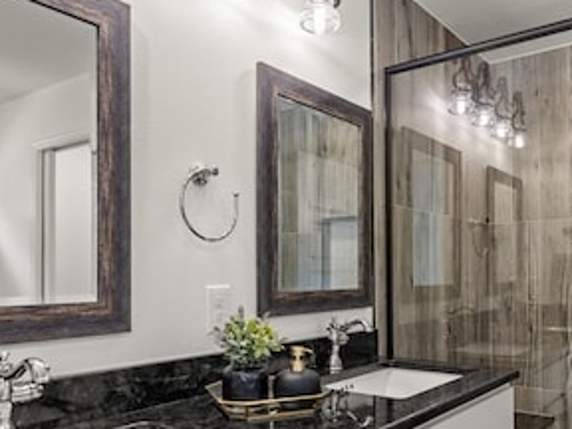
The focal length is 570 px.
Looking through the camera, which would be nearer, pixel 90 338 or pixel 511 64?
pixel 90 338

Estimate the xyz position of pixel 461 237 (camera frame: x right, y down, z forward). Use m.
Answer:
(0.72, 0.10, 2.25)

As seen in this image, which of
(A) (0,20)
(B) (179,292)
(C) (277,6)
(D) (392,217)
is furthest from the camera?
(D) (392,217)

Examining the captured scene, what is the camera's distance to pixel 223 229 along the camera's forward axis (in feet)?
5.39

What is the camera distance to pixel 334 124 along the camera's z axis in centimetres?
208

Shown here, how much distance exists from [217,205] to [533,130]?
4.12ft

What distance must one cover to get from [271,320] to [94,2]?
0.97m

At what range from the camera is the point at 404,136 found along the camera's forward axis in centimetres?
238

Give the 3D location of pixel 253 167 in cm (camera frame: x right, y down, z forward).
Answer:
(-9, -13, 176)

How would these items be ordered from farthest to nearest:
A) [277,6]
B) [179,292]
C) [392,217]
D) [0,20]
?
[392,217] → [277,6] → [179,292] → [0,20]

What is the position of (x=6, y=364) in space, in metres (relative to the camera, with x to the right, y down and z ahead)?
(-0.51, 0.28, 1.10)

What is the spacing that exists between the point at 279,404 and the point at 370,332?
948 mm

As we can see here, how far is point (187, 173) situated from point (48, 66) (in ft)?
1.30

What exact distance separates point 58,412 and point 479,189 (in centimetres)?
168

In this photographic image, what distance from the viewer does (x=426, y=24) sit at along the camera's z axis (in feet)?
8.76

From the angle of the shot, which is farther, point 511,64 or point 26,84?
point 511,64

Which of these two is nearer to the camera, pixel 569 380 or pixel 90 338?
pixel 90 338

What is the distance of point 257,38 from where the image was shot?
1809 mm

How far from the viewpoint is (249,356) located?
4.45ft

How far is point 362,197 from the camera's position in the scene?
2.19 m

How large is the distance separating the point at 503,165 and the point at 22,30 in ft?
5.40

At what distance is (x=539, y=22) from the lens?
107 inches

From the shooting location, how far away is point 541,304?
203 centimetres
